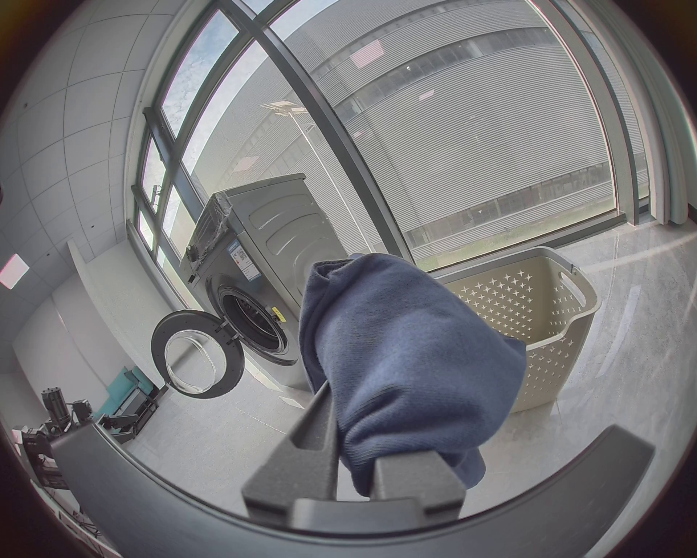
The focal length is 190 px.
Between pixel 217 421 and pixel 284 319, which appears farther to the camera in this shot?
pixel 217 421

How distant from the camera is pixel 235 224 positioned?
405 millimetres

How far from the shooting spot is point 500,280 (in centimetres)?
41.8

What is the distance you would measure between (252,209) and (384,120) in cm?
80.9

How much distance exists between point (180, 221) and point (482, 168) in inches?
112.55

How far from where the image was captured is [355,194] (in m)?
1.00

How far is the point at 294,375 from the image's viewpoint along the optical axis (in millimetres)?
753

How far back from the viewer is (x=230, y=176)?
1224mm

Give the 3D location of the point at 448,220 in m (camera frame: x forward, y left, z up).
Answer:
(0.936, -0.546, 0.316)

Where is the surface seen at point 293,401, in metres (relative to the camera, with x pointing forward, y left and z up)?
(0.828, 0.282, -0.622)

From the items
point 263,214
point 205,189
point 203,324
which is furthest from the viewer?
point 205,189

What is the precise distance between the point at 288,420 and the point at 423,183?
1.35 metres

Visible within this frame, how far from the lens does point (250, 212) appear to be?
0.45m

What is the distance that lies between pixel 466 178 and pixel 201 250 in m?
1.17

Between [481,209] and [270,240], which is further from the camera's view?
[481,209]

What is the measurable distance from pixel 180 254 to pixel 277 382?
100.63 inches

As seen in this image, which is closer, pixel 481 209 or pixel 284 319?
pixel 284 319

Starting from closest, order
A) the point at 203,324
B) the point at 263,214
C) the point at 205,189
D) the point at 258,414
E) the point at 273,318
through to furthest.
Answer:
1. the point at 263,214
2. the point at 273,318
3. the point at 203,324
4. the point at 258,414
5. the point at 205,189

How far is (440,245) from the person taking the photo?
102.5 centimetres

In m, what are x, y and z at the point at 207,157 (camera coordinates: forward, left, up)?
(1.194, 1.203, 1.029)

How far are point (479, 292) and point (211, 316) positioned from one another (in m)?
1.01

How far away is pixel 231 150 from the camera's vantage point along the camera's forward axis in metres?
1.10

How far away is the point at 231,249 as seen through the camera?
435 millimetres
